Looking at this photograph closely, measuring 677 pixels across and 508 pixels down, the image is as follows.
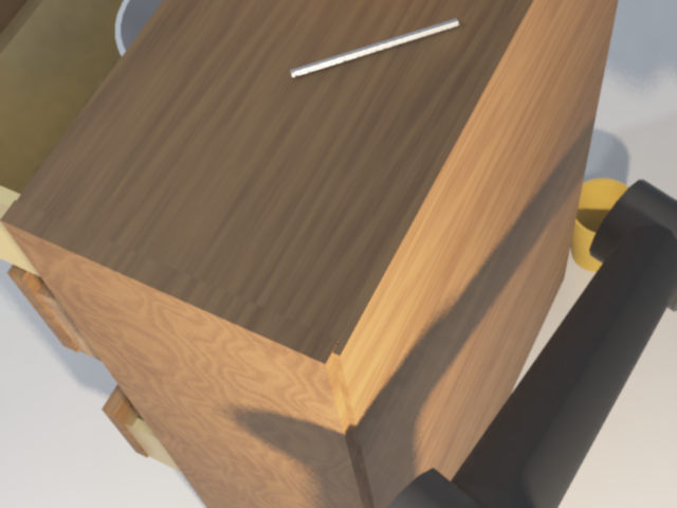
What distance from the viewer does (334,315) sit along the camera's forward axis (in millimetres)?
436

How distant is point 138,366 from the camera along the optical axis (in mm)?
579

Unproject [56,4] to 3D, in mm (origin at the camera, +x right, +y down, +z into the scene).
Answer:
(-154, -136, 591)

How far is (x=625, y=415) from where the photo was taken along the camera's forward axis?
103.2cm

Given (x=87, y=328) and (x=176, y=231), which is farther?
(x=87, y=328)

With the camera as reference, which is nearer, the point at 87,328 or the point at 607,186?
the point at 87,328

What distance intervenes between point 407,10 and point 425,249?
0.114 metres

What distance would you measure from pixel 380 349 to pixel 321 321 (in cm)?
5.8

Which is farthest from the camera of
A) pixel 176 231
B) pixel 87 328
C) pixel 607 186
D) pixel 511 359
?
pixel 607 186

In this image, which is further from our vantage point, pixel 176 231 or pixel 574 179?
pixel 574 179

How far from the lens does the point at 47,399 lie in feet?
3.596

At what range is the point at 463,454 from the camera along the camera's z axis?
2.934 ft

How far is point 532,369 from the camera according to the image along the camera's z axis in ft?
1.964

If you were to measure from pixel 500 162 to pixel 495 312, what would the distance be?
0.206 m

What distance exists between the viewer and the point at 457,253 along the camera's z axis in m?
0.563

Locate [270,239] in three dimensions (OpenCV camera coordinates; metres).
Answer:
(-0.029, -0.006, 0.456)

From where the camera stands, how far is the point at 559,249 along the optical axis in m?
0.969

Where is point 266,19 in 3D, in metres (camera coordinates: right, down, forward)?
(-0.034, -0.112, 0.515)

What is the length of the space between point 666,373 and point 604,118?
0.306m

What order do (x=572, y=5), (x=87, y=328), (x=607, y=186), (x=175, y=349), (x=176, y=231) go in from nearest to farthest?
(x=176, y=231)
(x=175, y=349)
(x=87, y=328)
(x=572, y=5)
(x=607, y=186)

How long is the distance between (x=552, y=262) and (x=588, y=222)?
0.165 meters

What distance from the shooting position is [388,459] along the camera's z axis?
602 mm

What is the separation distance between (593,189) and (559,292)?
0.111 meters
